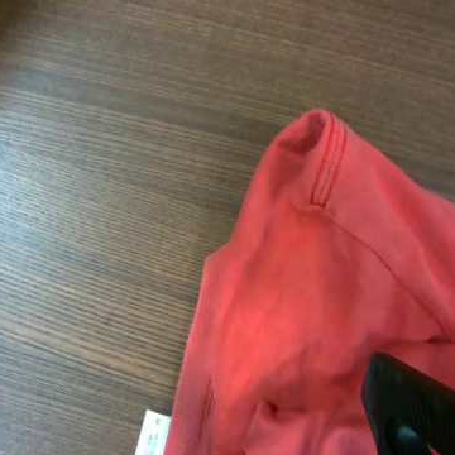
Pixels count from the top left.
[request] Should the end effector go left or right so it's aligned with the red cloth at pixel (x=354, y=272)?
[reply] Right.
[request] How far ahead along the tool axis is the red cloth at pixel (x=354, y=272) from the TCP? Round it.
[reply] Roughly 4 inches.
